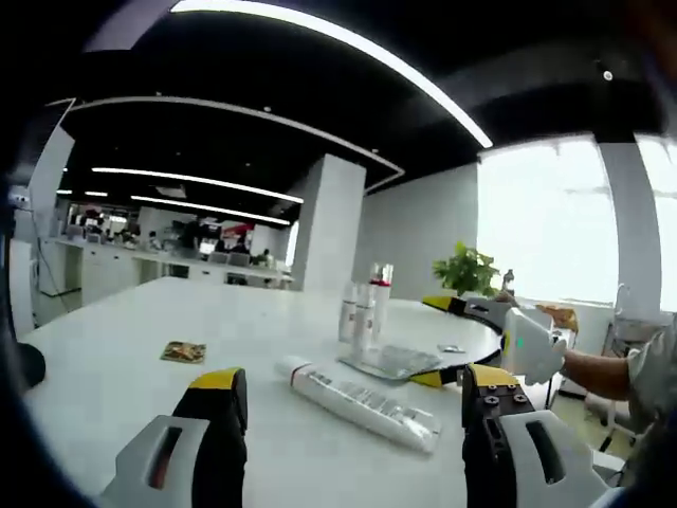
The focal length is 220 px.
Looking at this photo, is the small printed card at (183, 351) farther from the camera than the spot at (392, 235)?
No.
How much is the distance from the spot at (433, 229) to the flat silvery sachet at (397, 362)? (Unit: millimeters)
Around 2835 mm, point to point.
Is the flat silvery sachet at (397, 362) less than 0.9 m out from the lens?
Yes.
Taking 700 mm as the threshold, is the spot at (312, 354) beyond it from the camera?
No.
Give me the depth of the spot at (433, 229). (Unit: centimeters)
289.0 cm.
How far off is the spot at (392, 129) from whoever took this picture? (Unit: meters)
2.441 m from the camera.
